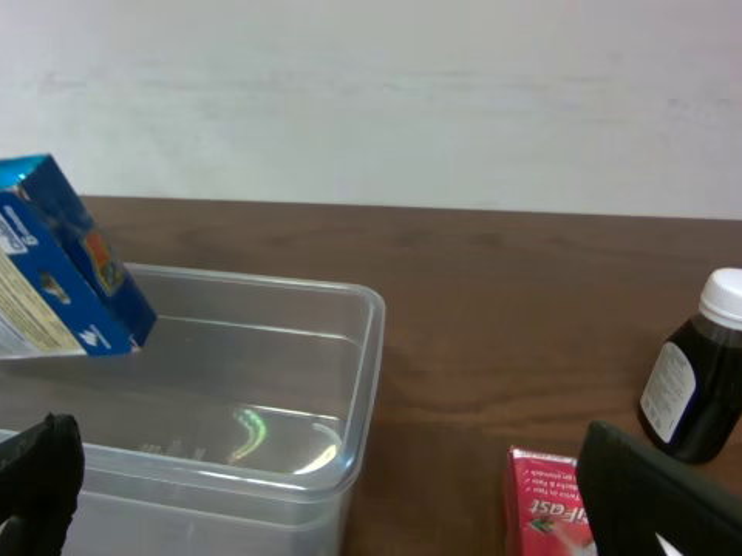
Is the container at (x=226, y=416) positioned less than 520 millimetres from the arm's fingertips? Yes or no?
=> yes
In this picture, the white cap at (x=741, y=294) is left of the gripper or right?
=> right
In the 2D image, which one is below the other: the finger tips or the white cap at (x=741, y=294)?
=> the finger tips
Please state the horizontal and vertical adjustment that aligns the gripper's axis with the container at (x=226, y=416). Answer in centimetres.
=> left: 6.8 centimetres / down: 14.6 centimetres
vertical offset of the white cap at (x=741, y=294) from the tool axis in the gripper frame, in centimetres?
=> down: 3.8 centimetres
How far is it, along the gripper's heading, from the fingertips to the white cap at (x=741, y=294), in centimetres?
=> 14.8 centimetres
